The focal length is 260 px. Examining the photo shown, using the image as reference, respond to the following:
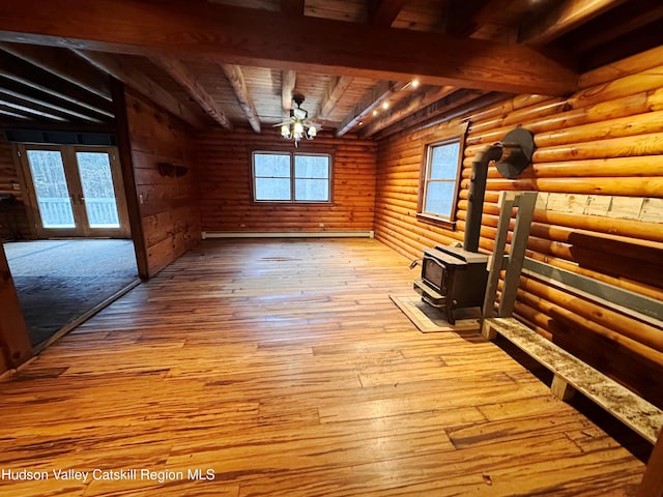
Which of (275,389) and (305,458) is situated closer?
(305,458)

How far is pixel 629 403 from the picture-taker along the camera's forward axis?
1.44 metres

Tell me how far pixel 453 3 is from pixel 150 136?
4.04m

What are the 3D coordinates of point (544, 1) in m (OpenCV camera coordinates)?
(1.40, -1.62, 1.71)

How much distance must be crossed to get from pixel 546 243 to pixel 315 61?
2373mm

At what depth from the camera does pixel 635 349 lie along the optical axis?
168 centimetres

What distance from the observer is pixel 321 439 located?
4.58ft

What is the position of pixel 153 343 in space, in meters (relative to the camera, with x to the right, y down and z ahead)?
(-1.50, 0.80, 2.19)

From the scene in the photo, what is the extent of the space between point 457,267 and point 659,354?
127 centimetres

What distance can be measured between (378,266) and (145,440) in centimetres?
362

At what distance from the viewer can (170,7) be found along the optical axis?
156 centimetres

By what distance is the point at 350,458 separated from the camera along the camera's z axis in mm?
1302

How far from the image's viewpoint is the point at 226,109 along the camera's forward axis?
15.3 ft

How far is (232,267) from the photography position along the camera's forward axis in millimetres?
4246

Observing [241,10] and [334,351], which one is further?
[334,351]

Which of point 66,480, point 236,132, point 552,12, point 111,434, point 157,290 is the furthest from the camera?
point 236,132

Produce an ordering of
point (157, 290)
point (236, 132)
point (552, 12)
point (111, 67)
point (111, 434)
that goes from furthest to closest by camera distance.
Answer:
1. point (236, 132)
2. point (157, 290)
3. point (111, 67)
4. point (552, 12)
5. point (111, 434)

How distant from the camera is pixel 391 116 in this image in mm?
4273

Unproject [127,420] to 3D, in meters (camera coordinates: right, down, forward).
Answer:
(-1.15, 0.98, 1.47)

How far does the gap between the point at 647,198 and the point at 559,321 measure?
1.07 metres

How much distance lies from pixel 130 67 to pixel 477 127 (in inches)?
163

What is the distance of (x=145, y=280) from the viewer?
362cm

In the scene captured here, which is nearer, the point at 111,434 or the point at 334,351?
the point at 111,434
